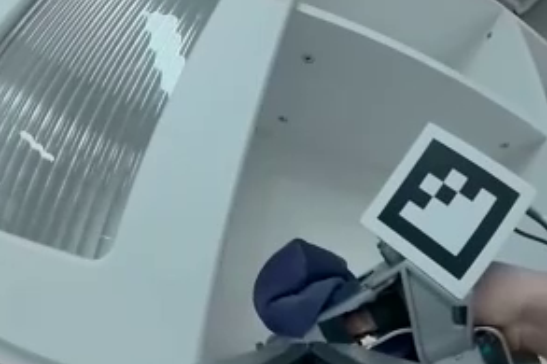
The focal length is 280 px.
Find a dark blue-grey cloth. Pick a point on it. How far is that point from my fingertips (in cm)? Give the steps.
Where the fingertips would meet: at (329, 337), depth ≈ 11.0 cm
Dark blue-grey cloth: at (303, 280), depth ≈ 18.0 cm
Forward = object depth − fingertip depth = 18.0 − 11.0 = 7.0 cm
Right of the fingertips ≈ -1.3 cm
Down from the fingertips ≈ -0.6 cm
Straight-line distance = √(forward² + right² + down²) = √(7.0² + (-1.3)² + (-0.6)²) = 7.1 cm
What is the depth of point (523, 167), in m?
0.367
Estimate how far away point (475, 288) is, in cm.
14.5
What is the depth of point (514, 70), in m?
0.408
